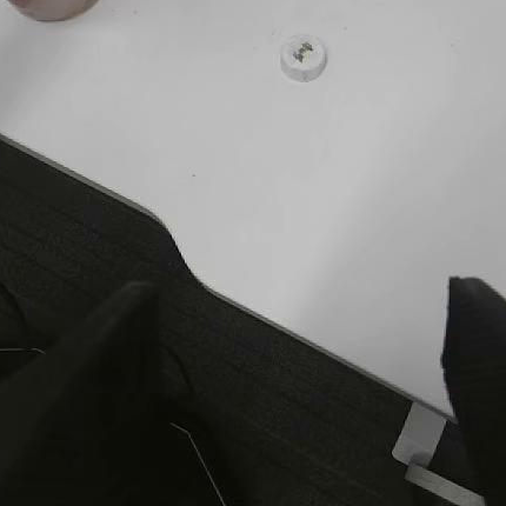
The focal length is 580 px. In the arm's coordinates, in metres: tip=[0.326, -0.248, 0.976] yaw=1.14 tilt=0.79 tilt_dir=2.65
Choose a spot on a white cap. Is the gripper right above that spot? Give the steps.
White cap: pixel (303, 53)
Going straight down, the gripper lands at: (263, 413)
Gap right in the picture ≈ 0.014 m
Gap up in the picture ≈ 0.209 m
Picture right, in the arm's axes = (cos(yaw), sin(yaw)) = (cos(1.14), sin(1.14)) = (0.418, 0.909)
Picture up, in the arm's axes = (-sin(yaw), cos(yaw)) = (-0.909, 0.418)
Move = gap right × picture right + gap up × picture up = 0.014 × (0.418, 0.909) + 0.209 × (-0.909, 0.418) = (-0.184, 0.100) m
Goal = tip + move = (0.326, -0.248) + (-0.184, 0.100) = (0.142, -0.148) m
Length of the move = √((-0.184)² + 0.100²) = 0.209 m
Lined up (within 0.02 m)? 0.209 ≥ 0.02, so no
